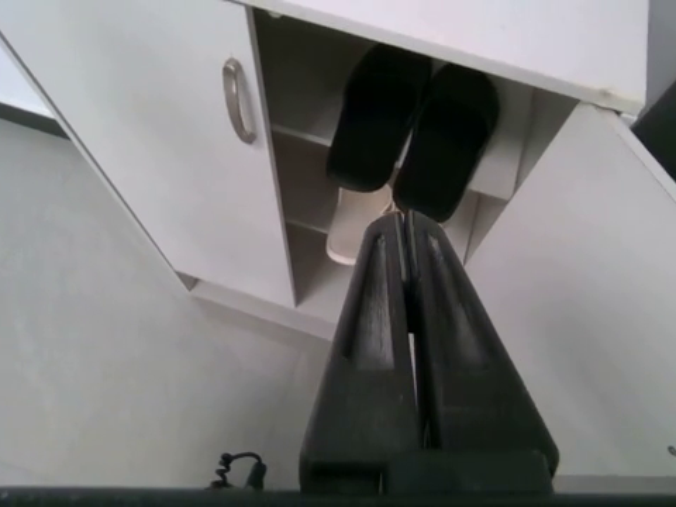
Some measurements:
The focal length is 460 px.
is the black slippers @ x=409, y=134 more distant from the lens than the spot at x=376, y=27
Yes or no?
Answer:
Yes
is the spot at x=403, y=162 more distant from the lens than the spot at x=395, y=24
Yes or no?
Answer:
Yes
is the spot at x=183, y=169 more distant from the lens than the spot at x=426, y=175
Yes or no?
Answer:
Yes
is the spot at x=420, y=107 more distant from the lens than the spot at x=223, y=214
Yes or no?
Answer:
No
